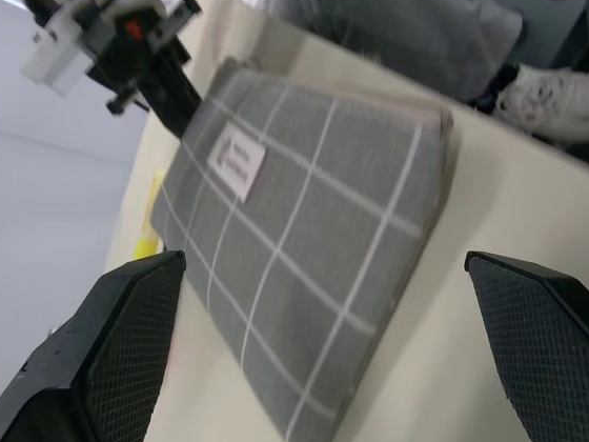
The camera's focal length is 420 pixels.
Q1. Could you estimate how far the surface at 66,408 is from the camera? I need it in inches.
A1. 2.2 inches

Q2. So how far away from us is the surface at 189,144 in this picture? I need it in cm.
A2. 28.7 centimetres

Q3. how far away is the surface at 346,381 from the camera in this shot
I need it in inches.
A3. 6.2 inches

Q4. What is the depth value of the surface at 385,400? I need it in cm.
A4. 14.6 centimetres

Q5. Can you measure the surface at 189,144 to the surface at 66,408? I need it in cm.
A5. 24.9 centimetres

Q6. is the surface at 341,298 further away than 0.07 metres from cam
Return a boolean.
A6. True

